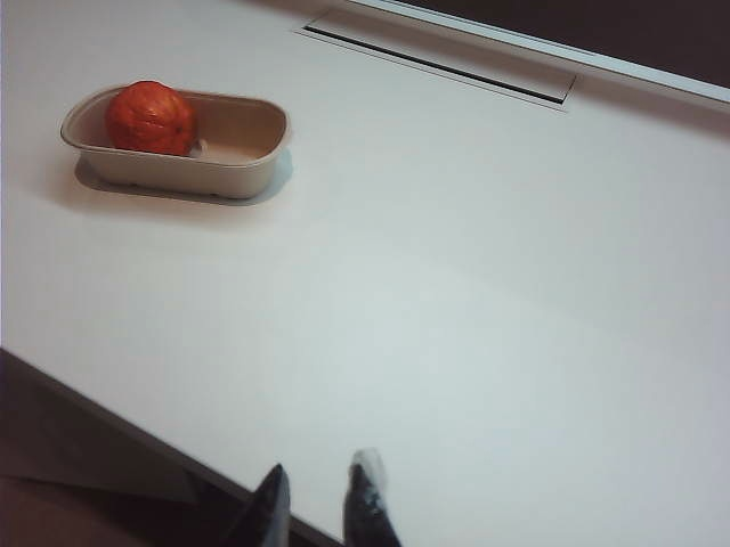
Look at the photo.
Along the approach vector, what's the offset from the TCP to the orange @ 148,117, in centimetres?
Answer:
36.9 cm
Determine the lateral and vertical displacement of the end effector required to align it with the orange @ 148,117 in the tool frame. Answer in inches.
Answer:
left 7.2 in / down 1.4 in
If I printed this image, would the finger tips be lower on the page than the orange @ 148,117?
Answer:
yes
